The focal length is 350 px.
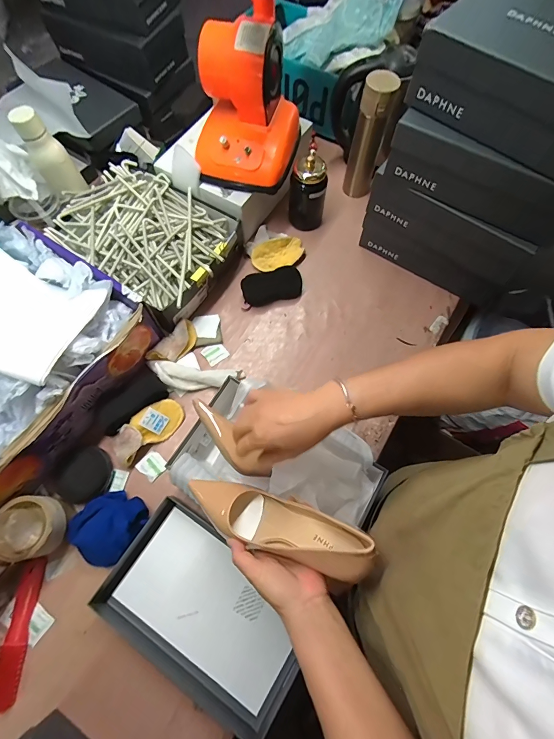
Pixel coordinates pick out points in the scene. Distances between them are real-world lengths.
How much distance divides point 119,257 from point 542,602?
723mm

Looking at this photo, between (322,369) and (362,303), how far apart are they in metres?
0.184

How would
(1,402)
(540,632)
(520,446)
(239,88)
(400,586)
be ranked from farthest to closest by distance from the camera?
(239,88), (1,402), (400,586), (520,446), (540,632)

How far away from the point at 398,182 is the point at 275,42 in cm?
31.9

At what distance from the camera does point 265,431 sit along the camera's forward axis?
15.25 inches

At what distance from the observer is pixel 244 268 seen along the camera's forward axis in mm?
771

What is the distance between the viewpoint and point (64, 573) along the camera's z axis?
565mm

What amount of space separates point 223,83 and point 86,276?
16.27 inches

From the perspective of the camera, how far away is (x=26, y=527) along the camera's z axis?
0.538 m

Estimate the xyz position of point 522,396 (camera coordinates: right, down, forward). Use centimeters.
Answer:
(25.6, 2.8, 36.6)

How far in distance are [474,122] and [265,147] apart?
1.166 feet

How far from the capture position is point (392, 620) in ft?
1.051

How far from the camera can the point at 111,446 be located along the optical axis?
0.629 metres

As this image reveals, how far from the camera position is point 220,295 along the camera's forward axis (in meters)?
0.739

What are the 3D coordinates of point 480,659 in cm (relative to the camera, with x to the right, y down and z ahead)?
(12.3, 17.5, 21.2)

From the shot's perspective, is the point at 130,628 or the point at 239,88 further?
the point at 239,88

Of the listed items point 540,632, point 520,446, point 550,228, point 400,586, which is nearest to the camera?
point 540,632

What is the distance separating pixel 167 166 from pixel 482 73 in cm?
55.9

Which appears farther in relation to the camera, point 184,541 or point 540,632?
point 184,541

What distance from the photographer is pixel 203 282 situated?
2.195 feet

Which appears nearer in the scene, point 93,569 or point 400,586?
point 400,586

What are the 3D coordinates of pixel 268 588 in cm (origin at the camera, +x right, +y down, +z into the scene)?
(-0.9, 23.4, 37.4)

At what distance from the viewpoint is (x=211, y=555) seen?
569 millimetres
